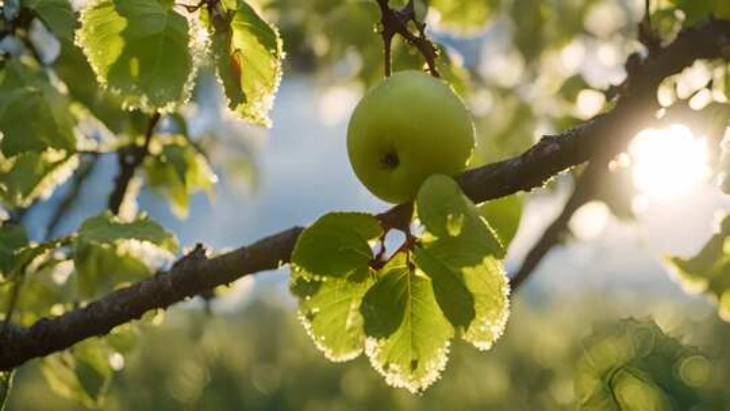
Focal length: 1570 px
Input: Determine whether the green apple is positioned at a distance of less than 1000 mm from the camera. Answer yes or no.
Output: yes
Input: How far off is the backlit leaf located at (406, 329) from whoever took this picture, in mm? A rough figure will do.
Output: 774 mm
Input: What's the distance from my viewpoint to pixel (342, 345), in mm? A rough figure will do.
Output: 800 mm
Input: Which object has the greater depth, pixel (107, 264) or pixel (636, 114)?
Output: pixel (107, 264)
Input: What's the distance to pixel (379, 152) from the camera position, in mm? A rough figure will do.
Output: 770 mm
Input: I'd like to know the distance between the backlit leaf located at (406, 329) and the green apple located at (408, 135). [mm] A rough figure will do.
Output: 96 mm
